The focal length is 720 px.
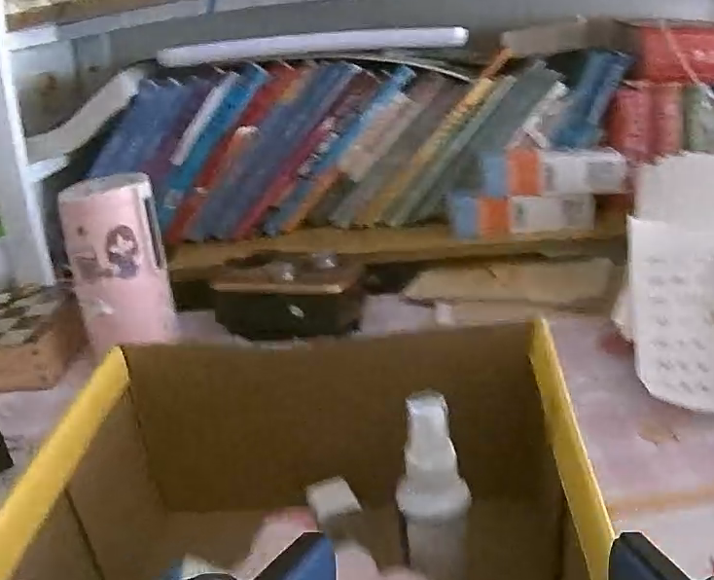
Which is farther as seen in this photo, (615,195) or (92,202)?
(615,195)

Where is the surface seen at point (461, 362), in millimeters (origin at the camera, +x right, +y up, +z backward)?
(55, -38, -380)

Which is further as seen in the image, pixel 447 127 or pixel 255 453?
pixel 447 127

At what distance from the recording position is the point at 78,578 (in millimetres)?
314

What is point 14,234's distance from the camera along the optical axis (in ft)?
2.381

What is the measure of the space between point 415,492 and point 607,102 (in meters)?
0.577

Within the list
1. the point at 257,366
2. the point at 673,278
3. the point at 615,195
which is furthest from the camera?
the point at 615,195

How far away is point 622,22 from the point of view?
31.41 inches

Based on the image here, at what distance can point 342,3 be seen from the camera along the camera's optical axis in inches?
30.99

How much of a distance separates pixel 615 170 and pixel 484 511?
445 millimetres

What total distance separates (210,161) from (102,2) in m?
0.215

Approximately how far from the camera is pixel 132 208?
588 mm

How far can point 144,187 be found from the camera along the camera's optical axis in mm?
593

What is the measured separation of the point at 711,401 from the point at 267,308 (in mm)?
377

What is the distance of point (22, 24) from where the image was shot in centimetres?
66.4

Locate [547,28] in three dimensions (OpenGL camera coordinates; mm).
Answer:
(204, 300, -767)

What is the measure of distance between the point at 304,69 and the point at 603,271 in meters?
0.372

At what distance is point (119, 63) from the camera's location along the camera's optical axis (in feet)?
3.062

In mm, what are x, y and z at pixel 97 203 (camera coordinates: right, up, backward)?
(-215, 74, -575)

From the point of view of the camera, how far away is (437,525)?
12.05 inches

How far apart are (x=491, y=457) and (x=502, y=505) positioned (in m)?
0.034

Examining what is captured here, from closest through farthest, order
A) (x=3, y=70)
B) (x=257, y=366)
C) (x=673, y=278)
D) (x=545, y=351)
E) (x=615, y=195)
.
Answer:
(x=545, y=351) → (x=257, y=366) → (x=673, y=278) → (x=3, y=70) → (x=615, y=195)

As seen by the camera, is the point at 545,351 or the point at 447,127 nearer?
the point at 545,351
